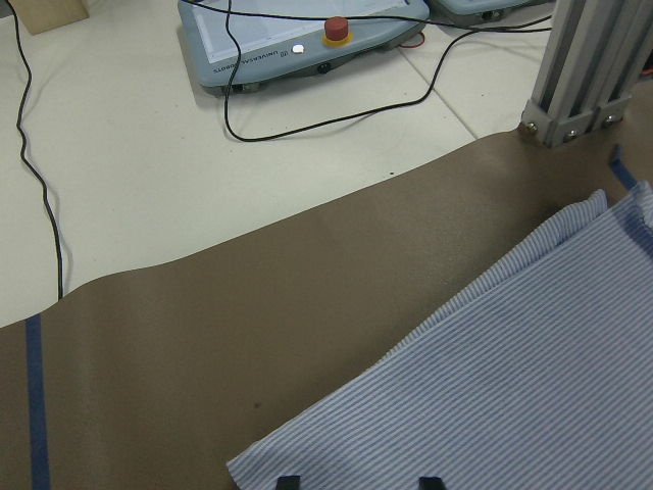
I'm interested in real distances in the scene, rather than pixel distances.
Q: How long would a straight line from the point at [485, 450] to the point at [304, 322] be?
A: 0.119 metres
Q: Which of the point at [168, 168] or the point at [304, 322] is the shorter distance from the camera?
A: the point at [304, 322]
Q: What's the front-to-back distance from the point at [412, 396] to the point at [260, 78], relative to the camera?
A: 0.312 metres
Q: What distance separates the point at [591, 243] from the camera?
A: 0.292 metres
Q: Is the point at [330, 471] more than 0.1 metres from where the picture was taken?
A: yes
Q: Measure the straight-line distance from the point at [260, 78] to the point at [330, 471].
A: 0.462 metres
Q: At what distance from the camera does the point at [485, 450] appear?
A: 0.236 metres
